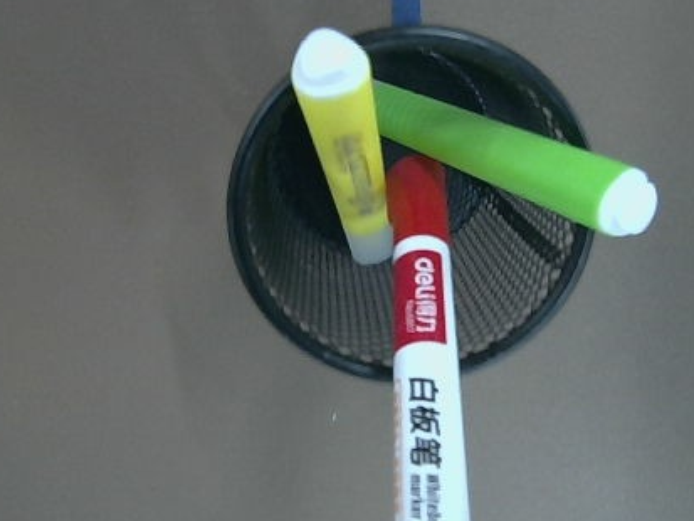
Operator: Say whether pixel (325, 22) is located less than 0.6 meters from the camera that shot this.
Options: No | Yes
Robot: Yes
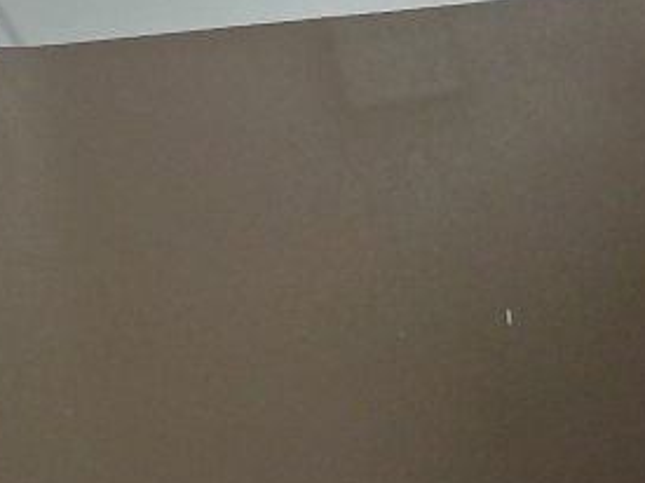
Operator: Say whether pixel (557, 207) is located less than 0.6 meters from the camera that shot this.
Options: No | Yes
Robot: Yes
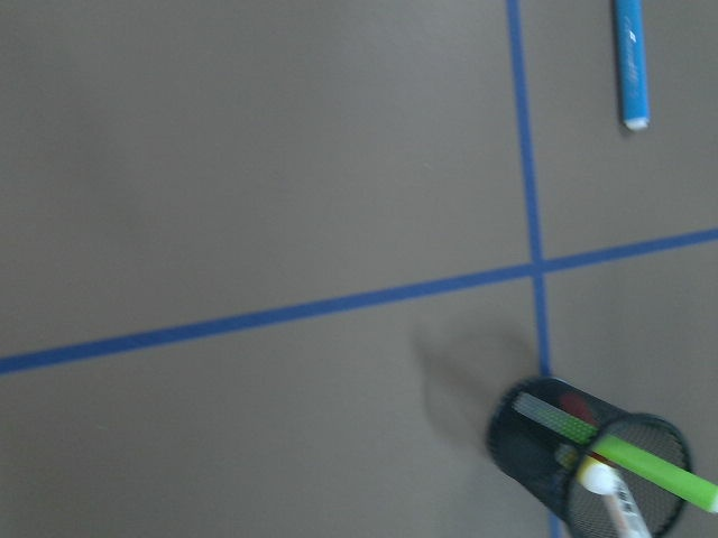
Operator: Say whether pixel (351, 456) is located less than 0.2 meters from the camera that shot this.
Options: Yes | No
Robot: No
